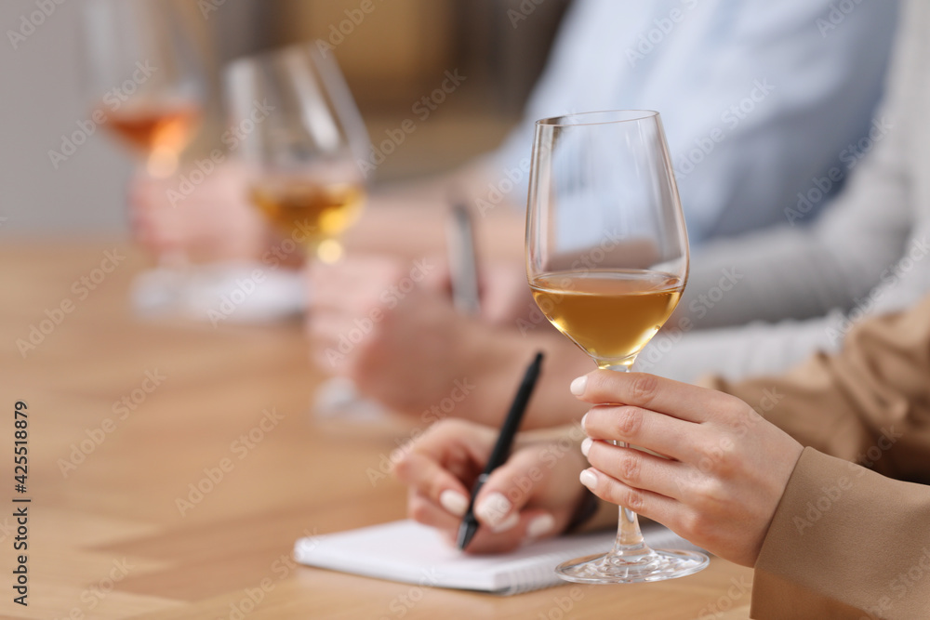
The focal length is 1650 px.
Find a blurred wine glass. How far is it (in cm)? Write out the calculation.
Location: (298, 145)
Edges: (272, 50), (330, 262)
Size in pixels = √((330 − 272)² + (262 − 50)²) = 220 px
Physical size ≈ 15.5 cm
Depth = focal length × physical size ÷ size in pixels = 1650 × 15.5 ÷ 220 = 116.2 cm
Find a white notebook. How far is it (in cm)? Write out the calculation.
Location: (453, 564)
Edges: (294, 556), (696, 547)
Size in pixels = √((696 − 294)² + (556 − 547)²) = 402 px
Physical size ≈ 18.2 cm
Depth = focal length × physical size ÷ size in pixels = 1650 × 18.2 ÷ 402 = 74.7 cm
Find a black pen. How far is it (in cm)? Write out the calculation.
Location: (499, 448)
Edges: (458, 547), (540, 351)
Size in pixels = √((540 − 458)² + (547 − 351)²) = 212 px
Physical size ≈ 9.9 cm
Depth = focal length × physical size ÷ size in pixels = 1650 × 9.9 ÷ 212 = 77.1 cm
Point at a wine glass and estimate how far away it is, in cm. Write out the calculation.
Location: (608, 274)
Edges: (597, 114), (634, 579)
Size in pixels = √((634 − 597)² + (579 − 114)²) = 466 px
Physical size ≈ 19.1 cm
Depth = focal length × physical size ÷ size in pixels = 1650 × 19.1 ÷ 466 = 67.6 cm
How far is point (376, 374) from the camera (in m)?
0.994
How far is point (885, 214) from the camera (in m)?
1.169
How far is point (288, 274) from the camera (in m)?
1.489
